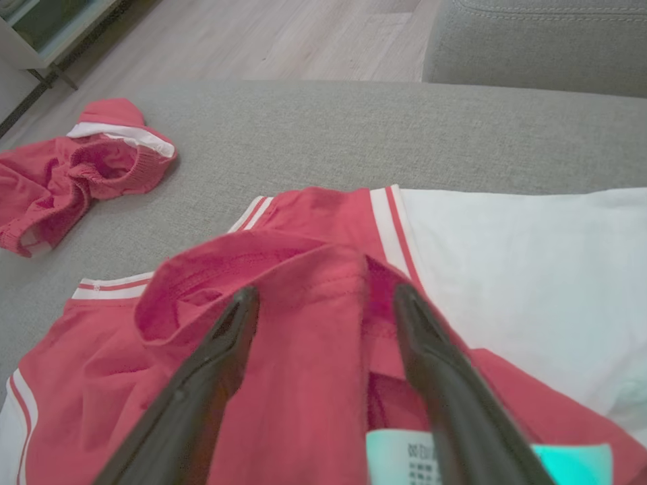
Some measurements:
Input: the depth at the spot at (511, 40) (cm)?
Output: I'd say 35.2 cm.
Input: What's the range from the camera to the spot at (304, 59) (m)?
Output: The camera is 1.062 m from the spot at (304, 59).
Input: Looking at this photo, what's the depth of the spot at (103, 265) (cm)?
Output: Looks like 26.2 cm.
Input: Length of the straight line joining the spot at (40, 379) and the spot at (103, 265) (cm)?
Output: About 9.1 cm, straight-line.
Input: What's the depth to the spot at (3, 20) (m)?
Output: The camera is 1.297 m from the spot at (3, 20).
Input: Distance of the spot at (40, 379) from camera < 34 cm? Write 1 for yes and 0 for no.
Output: 1
